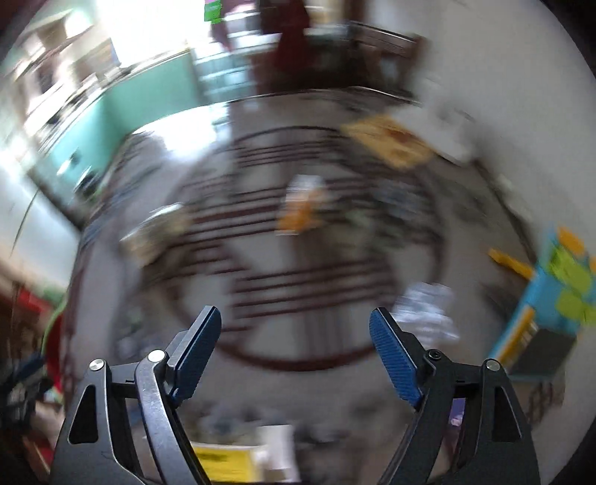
How far back from the lens is the spot at (149, 312) in cm? Reply in plain English.
From the lens, the spot at (149, 312) is about 25.6 cm away.
Point to an orange packet, then give the depth in cm.
(302, 209), 28.2 cm
